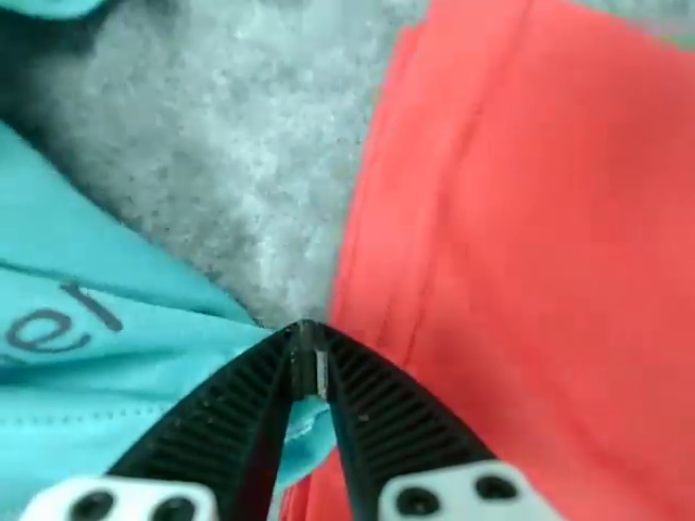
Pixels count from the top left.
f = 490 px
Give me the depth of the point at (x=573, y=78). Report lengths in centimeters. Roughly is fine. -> 11 centimeters
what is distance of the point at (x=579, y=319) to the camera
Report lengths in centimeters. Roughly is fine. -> 12 centimeters
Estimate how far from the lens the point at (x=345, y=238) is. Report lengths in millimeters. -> 120 millimeters
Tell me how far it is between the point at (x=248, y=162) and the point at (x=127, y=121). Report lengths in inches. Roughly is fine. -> 1 inch
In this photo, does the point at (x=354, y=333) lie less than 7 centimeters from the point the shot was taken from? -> no
